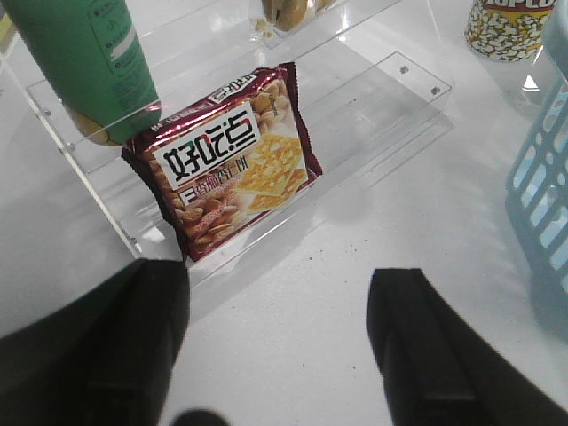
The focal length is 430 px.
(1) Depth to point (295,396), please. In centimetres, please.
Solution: 32.1
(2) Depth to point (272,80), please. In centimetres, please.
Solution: 33.0
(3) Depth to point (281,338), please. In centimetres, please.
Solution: 34.4
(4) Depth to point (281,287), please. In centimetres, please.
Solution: 36.8
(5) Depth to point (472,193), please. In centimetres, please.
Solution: 41.5
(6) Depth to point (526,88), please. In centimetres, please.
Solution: 49.1
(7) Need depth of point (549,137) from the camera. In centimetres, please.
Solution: 31.7
